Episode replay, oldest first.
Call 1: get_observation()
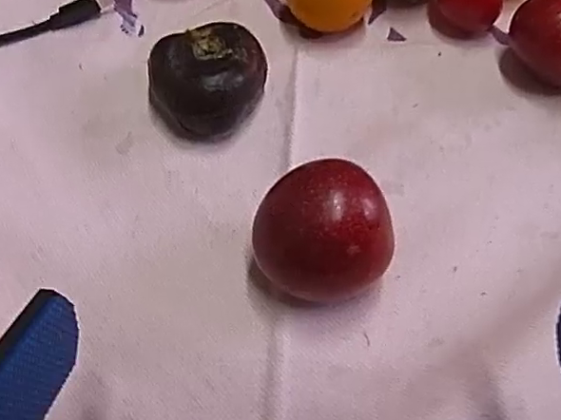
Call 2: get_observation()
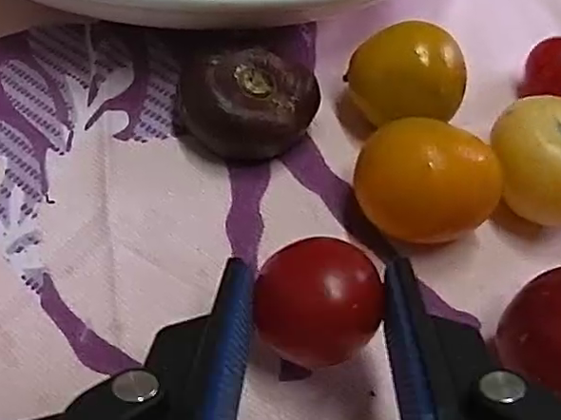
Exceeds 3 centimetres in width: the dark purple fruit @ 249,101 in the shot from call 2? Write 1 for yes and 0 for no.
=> 1
